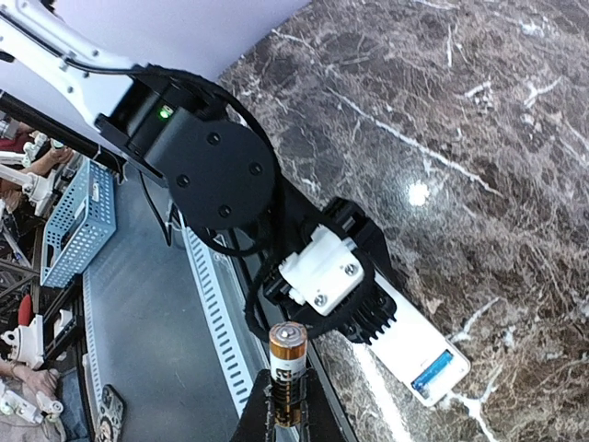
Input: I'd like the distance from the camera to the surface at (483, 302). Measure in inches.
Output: Approximately 9.3 in.
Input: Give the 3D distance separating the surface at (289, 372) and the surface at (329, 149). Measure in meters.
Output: About 0.335 m apart.
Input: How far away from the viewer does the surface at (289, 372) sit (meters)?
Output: Maybe 0.082 m.
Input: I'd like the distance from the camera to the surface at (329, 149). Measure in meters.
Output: Looks like 0.385 m.
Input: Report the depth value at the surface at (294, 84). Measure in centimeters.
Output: It's 46.6 cm away.
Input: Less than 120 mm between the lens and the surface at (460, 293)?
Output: no
